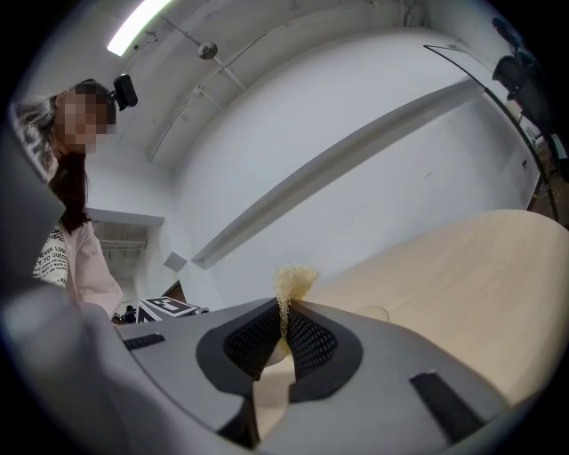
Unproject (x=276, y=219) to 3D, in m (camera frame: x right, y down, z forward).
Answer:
(-0.076, -0.071, 1.056)

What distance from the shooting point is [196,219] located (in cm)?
128.3

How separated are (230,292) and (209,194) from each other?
1.01m

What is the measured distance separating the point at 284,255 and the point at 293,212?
0.33 meters

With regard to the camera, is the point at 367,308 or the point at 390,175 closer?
the point at 367,308

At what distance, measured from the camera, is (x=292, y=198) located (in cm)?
101.9

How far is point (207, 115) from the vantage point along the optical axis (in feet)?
4.27

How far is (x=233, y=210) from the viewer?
106.3 cm

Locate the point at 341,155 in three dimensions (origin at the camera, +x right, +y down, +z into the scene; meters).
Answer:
(0.409, -0.548, 0.882)

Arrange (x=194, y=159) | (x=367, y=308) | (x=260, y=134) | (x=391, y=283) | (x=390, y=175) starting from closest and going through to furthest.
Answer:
(x=367, y=308), (x=391, y=283), (x=390, y=175), (x=260, y=134), (x=194, y=159)

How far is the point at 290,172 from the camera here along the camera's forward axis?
0.88 meters

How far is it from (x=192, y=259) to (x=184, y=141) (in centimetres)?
165.4

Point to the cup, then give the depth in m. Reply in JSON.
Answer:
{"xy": [377, 313], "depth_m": 0.252}

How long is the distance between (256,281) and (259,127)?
4.503 feet

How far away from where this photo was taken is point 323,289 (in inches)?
26.60

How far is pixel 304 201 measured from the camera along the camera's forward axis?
0.98m

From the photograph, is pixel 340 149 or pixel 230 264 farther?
pixel 230 264

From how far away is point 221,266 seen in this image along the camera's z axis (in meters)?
1.27

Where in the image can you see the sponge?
(292, 283)
